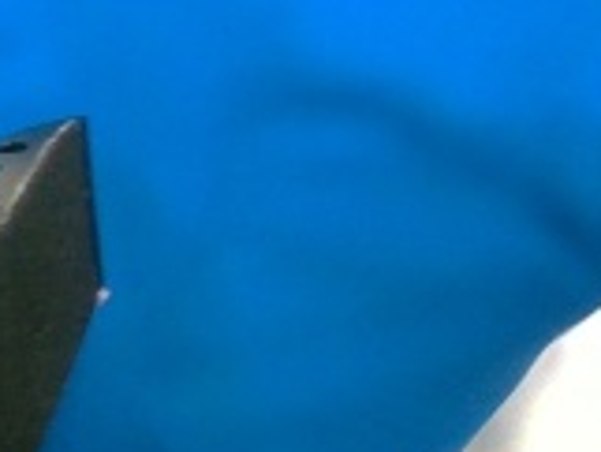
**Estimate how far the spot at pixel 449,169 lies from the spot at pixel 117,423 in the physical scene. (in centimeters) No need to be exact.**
8cm

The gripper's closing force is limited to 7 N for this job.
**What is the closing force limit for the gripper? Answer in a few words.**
7 N

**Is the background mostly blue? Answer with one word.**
Yes

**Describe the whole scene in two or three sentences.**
A plain, bright blue background fills most of the view, with a blurry darker band curving across its upper right. A dark, angular object with a lighter top face comes in from the left edge. A smooth white shape fills the bottom right corner.

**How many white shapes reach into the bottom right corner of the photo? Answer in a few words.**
Just one

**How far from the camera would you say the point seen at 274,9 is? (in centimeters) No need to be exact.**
17cm

